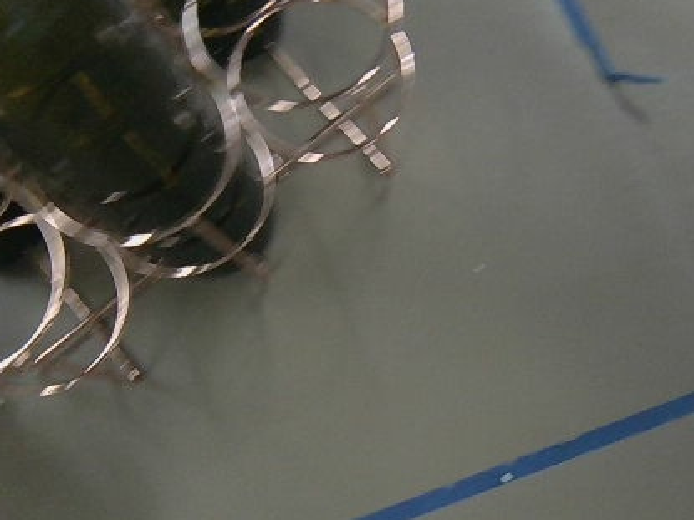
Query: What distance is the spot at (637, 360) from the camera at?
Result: Looks like 37.6 centimetres.
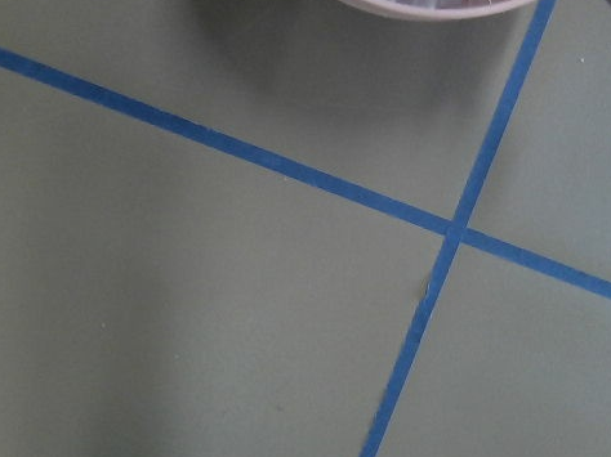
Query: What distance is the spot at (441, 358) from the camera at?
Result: Looks like 37.5 centimetres.
